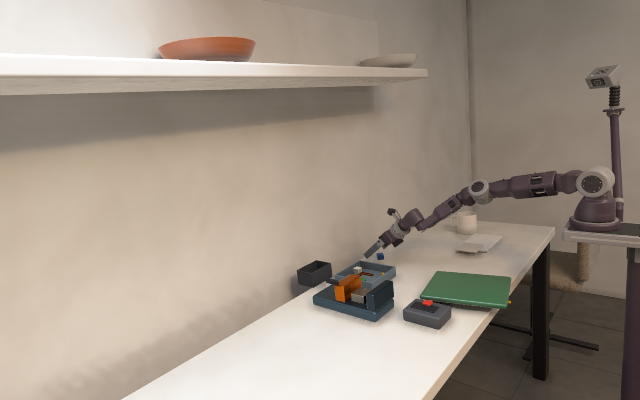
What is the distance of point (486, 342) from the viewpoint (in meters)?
2.357

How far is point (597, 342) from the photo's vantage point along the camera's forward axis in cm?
224.4

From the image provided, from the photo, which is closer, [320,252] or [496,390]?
[320,252]

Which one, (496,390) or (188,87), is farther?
(496,390)

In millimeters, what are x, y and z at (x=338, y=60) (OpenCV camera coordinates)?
(78, -586, 1688)

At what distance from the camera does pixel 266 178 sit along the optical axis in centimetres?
152.2

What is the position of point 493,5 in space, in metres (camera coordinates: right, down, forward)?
(1.197, -1.342, 2.774)

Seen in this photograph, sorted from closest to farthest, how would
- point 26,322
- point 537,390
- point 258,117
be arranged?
point 26,322 → point 258,117 → point 537,390

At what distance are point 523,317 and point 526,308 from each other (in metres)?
0.130

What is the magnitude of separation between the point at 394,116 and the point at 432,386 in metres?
1.564

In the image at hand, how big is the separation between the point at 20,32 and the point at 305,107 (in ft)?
3.256

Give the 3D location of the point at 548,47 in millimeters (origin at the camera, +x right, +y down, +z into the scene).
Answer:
(1490, -995, 2623)

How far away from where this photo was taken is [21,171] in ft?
3.089

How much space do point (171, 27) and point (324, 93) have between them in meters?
0.767

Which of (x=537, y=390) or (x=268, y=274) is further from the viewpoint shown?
(x=537, y=390)

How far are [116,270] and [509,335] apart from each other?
7.263 feet

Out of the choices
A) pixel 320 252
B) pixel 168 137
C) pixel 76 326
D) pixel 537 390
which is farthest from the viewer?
pixel 537 390

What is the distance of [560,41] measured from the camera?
2.574 m

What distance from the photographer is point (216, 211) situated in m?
1.359

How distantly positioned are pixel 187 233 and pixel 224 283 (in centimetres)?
23.7

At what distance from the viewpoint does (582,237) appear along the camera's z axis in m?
1.172

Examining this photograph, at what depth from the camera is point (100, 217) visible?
107.9 cm

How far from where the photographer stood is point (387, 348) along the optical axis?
1.094 metres
